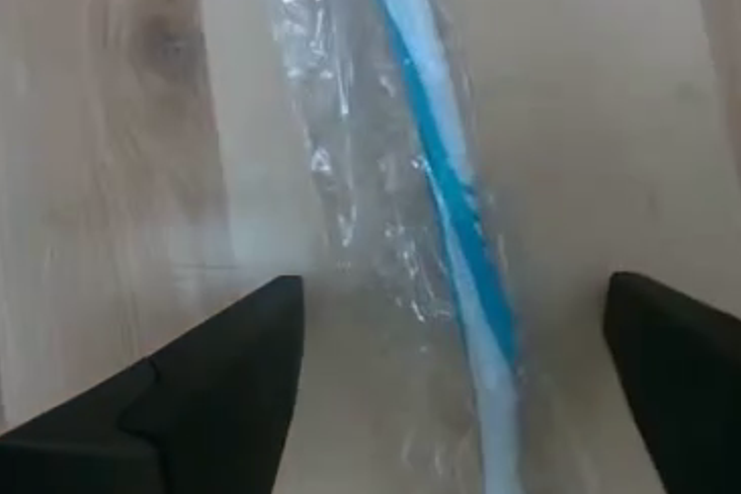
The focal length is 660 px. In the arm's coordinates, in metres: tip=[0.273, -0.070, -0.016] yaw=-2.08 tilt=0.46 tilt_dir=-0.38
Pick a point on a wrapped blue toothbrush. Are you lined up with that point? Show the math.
Wrapped blue toothbrush: pixel (432, 191)
Where the gripper would land: (465, 290)
Gap right in the image ≈ -0.005 m
Gap up in the image ≈ 0.017 m
Image right, in the arm's axes = (cos(yaw), sin(yaw)) = (cos(-2.08), sin(-2.08)) = (-0.487, -0.873)
Image up, in the arm's axes = (-sin(yaw), cos(yaw)) = (0.873, -0.487)
Move = gap right × image right + gap up × image up = -0.005 × (-0.487, -0.873) + 0.017 × (0.873, -0.487) = (0.017, -0.004) m
Goal = tip + move = (0.273, -0.070) + (0.017, -0.004) = (0.290, -0.074) m
Distance to move = √(0.017² + (-0.004)²) = 0.017 m
Lined up (within 0.02 m)? 0.017 < 0.02, so yes
